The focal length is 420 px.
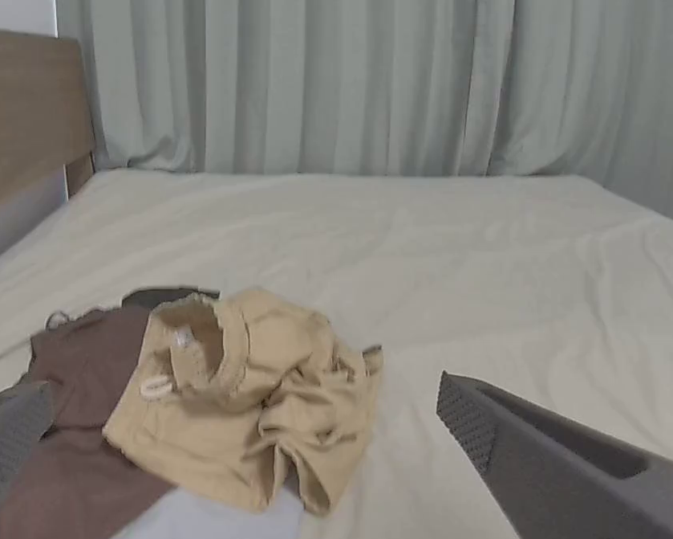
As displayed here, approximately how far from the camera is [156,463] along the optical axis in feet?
1.148

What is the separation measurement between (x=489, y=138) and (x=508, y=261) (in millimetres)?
797

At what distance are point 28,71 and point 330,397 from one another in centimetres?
104.4

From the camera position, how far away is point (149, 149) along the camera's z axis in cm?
129.0

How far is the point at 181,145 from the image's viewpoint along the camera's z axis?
134.9 centimetres

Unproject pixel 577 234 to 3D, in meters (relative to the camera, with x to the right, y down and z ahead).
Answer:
(0.655, -0.069, 1.086)

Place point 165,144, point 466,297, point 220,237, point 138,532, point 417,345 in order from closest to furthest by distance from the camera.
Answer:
1. point 138,532
2. point 417,345
3. point 466,297
4. point 220,237
5. point 165,144

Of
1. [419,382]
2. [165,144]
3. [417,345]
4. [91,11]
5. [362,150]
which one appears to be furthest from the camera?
[362,150]

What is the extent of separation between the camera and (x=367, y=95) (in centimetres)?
141.6

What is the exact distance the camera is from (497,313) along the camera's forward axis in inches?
28.66

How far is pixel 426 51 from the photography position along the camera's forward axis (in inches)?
54.27

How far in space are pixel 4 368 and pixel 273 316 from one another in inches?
14.25

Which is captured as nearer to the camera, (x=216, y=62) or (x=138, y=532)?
(x=138, y=532)

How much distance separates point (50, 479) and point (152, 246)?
59.4 cm

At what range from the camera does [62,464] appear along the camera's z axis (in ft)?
1.068

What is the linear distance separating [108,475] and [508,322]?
0.618m

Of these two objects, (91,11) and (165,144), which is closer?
(91,11)

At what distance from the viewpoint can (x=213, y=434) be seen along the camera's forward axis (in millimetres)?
400

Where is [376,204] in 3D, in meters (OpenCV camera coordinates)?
(0.119, -0.185, 1.219)

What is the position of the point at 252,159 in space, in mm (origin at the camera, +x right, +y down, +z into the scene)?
(-295, -390, 1431)

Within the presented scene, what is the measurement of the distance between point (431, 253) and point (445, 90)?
0.846 metres

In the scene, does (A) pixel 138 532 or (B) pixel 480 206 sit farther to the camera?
(B) pixel 480 206

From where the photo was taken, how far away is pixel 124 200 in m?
1.042
